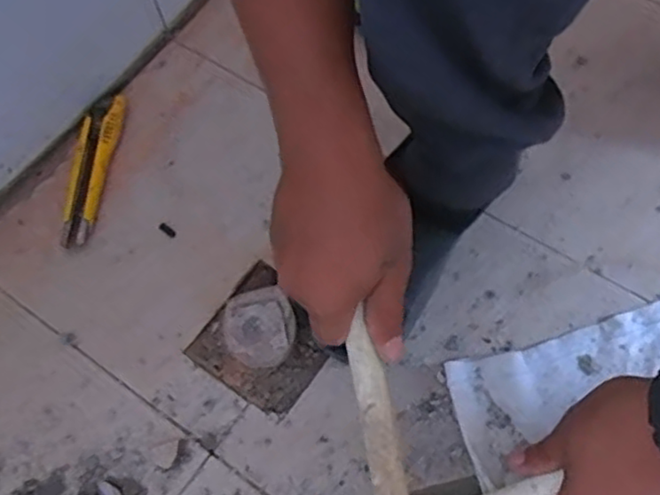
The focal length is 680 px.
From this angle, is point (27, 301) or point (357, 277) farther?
point (27, 301)

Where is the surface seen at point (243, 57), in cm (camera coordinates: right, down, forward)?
(-8.9, -19.5, 69.6)

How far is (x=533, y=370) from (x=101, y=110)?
18.41 inches

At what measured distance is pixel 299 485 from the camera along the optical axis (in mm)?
512

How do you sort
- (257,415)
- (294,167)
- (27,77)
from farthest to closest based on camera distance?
1. (27,77)
2. (257,415)
3. (294,167)

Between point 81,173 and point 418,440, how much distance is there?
388mm

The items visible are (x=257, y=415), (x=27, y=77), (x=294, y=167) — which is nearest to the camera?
(x=294, y=167)

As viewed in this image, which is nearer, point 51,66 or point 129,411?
point 129,411

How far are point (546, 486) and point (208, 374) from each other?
0.897ft

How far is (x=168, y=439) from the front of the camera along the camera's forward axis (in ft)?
1.746

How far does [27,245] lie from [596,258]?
51.5cm

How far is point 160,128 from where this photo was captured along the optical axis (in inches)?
26.26

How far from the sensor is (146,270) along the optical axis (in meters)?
0.605

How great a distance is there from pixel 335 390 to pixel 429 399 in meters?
0.075

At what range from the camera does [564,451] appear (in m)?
0.439

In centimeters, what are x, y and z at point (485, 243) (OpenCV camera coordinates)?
(13.5, -0.3, 58.7)

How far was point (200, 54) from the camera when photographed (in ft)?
2.305

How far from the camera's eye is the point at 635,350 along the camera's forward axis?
0.533 metres

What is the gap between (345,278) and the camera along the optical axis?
1.303 ft

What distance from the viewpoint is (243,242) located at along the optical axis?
0.601 metres

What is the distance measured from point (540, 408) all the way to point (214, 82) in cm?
43.6

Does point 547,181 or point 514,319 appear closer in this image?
point 514,319

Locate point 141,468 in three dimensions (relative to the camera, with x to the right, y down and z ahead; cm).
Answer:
(-14.8, 17.3, 52.9)
